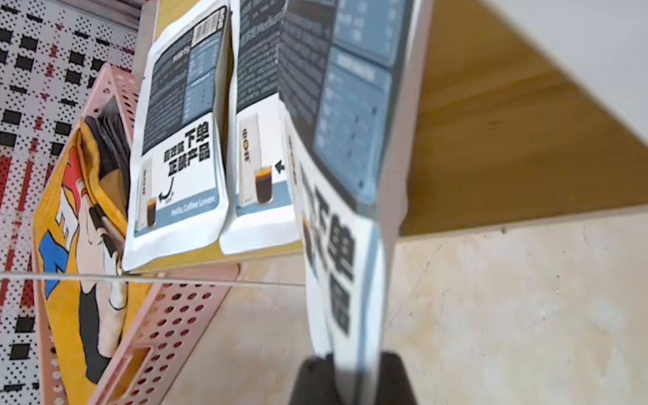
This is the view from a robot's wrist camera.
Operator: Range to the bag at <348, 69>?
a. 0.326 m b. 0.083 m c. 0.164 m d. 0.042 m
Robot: b
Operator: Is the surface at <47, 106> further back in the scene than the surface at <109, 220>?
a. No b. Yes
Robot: b
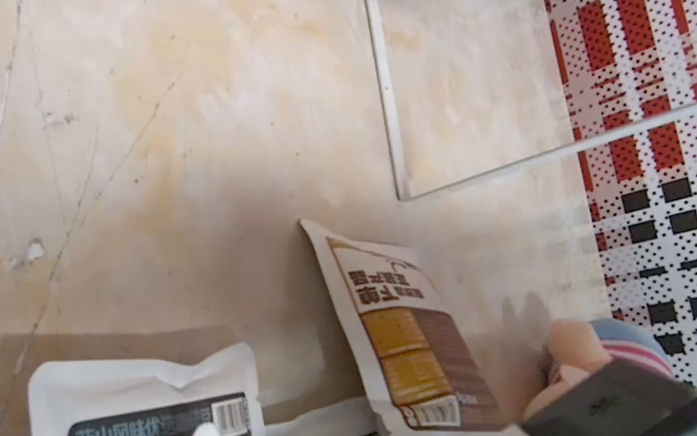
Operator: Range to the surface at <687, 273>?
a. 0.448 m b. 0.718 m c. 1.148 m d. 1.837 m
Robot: b
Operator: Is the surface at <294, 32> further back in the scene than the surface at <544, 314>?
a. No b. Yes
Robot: a
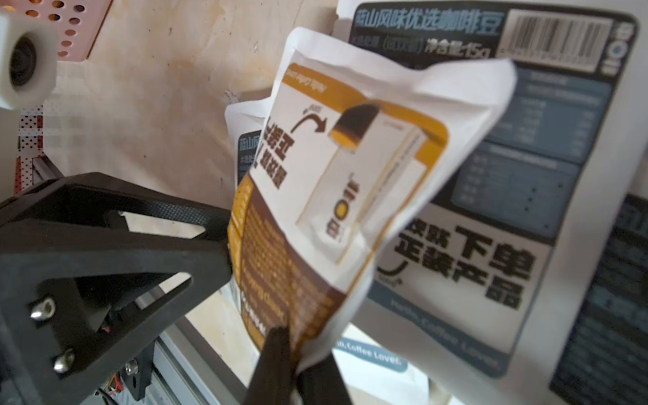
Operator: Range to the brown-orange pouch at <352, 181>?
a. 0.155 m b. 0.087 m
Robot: b
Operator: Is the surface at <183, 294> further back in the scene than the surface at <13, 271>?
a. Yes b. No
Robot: a
